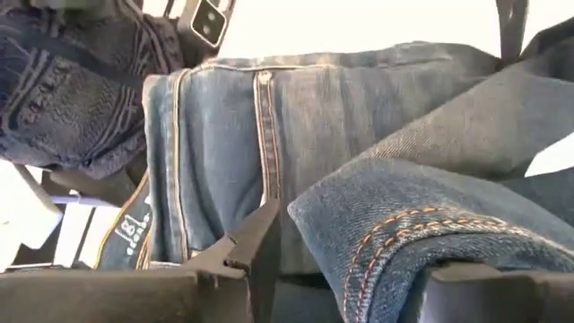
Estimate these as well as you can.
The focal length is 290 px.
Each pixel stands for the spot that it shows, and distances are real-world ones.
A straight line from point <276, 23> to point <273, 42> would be 24 mm long.
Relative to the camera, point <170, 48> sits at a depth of 341 mm.
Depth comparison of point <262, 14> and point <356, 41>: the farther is point <262, 14>.
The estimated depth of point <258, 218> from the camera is 86 mm.
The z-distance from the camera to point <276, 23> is 342 mm.
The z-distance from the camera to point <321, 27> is 315 mm.
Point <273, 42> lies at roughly 339 mm from the camera.
